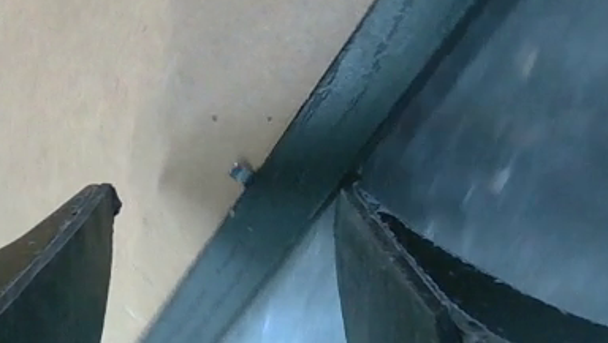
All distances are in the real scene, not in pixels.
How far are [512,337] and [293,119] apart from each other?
3.48 inches

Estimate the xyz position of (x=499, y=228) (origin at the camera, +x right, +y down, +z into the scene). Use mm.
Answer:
(39, 11, 144)

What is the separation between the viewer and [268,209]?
0.533 feet

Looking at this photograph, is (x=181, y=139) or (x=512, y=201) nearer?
(x=512, y=201)

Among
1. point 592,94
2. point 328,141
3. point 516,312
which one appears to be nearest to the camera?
point 516,312

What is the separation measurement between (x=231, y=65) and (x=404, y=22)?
0.136 ft

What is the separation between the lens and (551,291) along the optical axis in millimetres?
144

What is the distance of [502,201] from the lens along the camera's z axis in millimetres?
142

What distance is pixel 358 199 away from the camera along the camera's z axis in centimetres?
13.2

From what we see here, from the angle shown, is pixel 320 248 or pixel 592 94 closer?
pixel 592 94

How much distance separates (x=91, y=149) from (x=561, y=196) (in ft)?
0.377

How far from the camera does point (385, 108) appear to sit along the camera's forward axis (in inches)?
5.67

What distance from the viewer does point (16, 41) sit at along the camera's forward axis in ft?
0.590

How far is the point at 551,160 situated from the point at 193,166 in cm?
8.1

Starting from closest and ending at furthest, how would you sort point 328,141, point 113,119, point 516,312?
point 516,312
point 328,141
point 113,119

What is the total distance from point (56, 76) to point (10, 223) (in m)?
0.053

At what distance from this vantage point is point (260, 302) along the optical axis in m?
0.173

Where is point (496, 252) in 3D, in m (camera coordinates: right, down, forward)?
(0.038, 0.016, 0.146)

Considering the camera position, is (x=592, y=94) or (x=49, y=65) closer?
(x=592, y=94)

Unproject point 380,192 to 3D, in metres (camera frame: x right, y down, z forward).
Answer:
(0.016, 0.004, 0.152)

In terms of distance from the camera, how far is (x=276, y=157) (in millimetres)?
157

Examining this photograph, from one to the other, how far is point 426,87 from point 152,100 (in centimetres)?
6.8

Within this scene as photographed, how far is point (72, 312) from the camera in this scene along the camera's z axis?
10.9 cm
